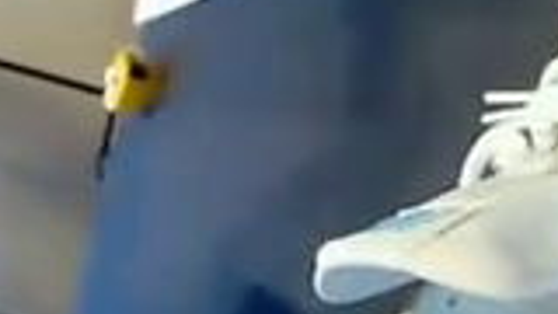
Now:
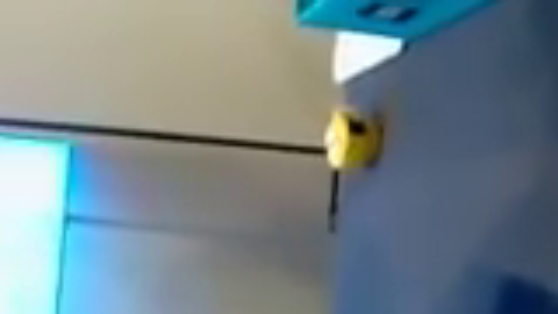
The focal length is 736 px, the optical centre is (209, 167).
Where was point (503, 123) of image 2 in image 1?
[283, 90]
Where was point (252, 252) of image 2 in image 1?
[40, 191]
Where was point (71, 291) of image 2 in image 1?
out of view
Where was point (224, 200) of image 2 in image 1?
[20, 132]
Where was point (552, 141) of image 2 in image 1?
[329, 117]
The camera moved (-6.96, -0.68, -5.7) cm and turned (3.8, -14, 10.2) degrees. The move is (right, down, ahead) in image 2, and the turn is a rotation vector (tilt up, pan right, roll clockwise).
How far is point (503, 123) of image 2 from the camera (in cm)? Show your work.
In image 1: (283, 90)
Lens distortion: too large to triangulate
Depth ≈ 61.1 cm
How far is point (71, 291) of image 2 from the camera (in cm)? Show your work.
In image 1: out of view, so can't triangulate
Depth ≈ 209.9 cm
